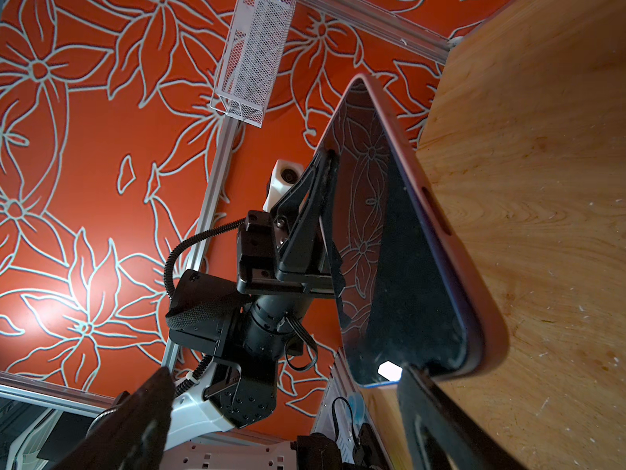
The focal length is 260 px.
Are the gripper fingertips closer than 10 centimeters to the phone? yep
